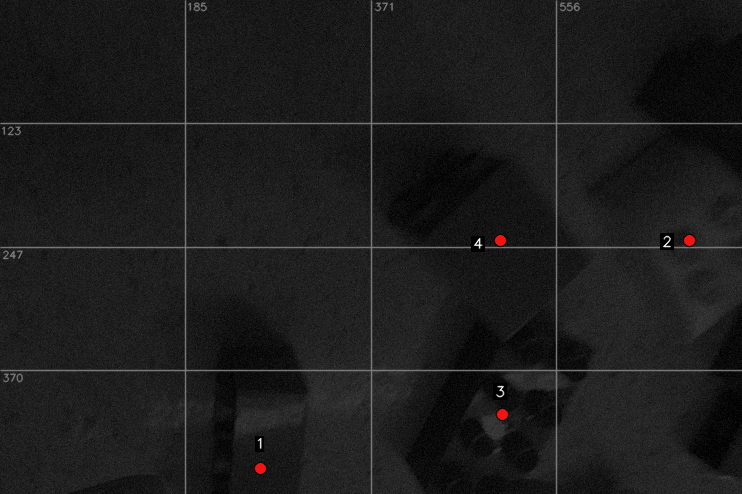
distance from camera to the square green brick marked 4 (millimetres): 151
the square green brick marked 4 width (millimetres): 32
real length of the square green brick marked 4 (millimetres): 50
